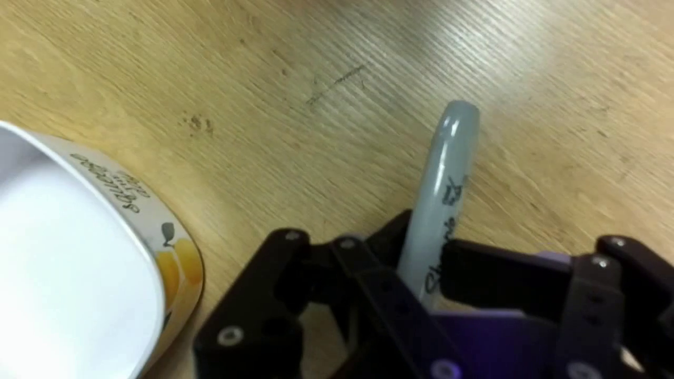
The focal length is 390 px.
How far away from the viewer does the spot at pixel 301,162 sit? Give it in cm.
around 25.2 cm
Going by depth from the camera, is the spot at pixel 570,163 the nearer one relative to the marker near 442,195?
no
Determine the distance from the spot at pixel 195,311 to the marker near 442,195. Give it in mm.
around 199 mm
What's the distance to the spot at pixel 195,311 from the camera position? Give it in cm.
around 26.1 cm
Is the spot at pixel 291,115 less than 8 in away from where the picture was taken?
no
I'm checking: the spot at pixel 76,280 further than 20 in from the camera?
no
